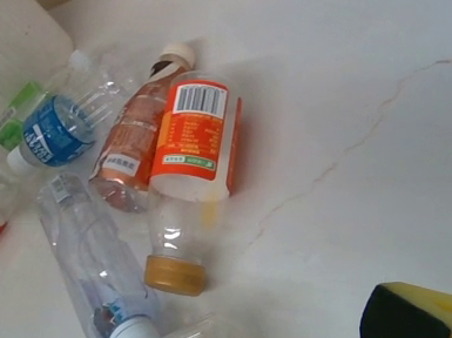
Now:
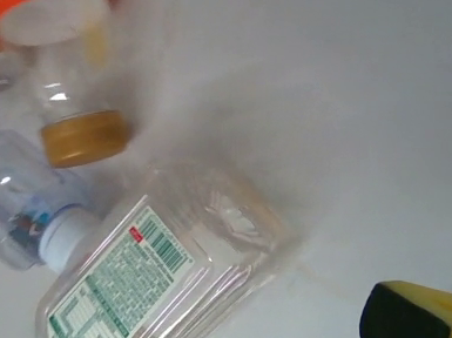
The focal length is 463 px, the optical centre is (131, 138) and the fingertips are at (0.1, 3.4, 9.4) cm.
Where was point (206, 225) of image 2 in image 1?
out of view
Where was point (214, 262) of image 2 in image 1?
out of view
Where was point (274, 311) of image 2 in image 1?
out of view
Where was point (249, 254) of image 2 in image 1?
out of view
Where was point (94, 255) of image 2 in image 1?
out of view
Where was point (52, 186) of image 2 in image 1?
[138, 296]
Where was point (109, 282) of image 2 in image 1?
out of view
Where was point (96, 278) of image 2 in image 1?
out of view
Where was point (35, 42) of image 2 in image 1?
[171, 195]
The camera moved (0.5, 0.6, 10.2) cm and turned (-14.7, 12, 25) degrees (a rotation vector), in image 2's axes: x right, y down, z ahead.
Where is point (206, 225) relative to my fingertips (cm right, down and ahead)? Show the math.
In image 1: out of view, so can't triangulate
Estimated depth: about 15.8 cm
Right of the camera = (x - centre x) * depth / focal length = (206 - 131) * 15.8 / 463 = 2.6 cm
Down from the camera = (y - centre y) * depth / focal length = (225 - 138) * 15.8 / 463 = 3.0 cm
Offset = (right, down, depth) - fingertips = (2.6, 3.0, 15.8) - (0.1, 3.4, 9.4) = (2.5, -0.4, 6.4) cm
Between the fingers? no
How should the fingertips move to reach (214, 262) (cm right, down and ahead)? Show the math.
In image 1: out of view, so can't triangulate
Estimated depth: about 14.8 cm
Right of the camera = (x - centre x) * depth / focal length = (214 - 131) * 14.8 / 463 = 2.7 cm
Down from the camera = (y - centre y) * depth / focal length = (262 - 138) * 14.8 / 463 = 4.0 cm
Offset = (right, down, depth) - fingertips = (2.7, 4.0, 14.8) - (0.1, 3.4, 9.4) = (2.6, 0.6, 5.4) cm
Between the fingers? no
